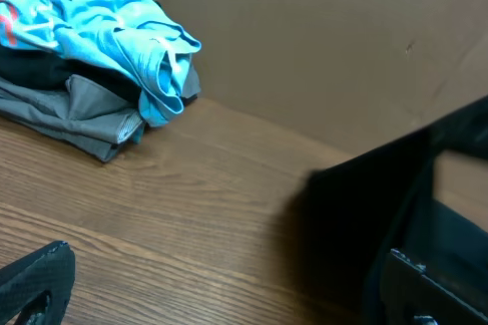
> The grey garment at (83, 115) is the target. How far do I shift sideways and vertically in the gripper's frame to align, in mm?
155 mm to the left, 51 mm down.
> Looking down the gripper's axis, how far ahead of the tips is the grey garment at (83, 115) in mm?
250 mm.
